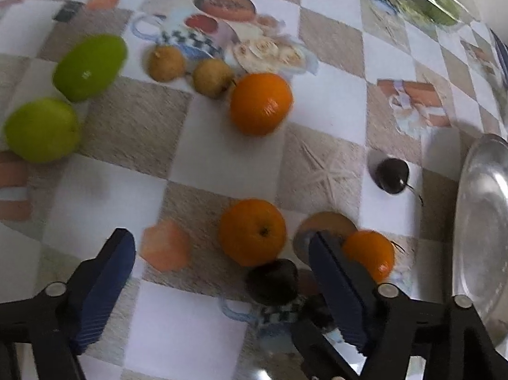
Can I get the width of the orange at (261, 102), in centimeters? 4 centimeters wide.
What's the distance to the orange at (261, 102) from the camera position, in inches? Looks like 6 inches.
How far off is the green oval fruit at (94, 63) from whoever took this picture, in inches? Depth: 6 inches.
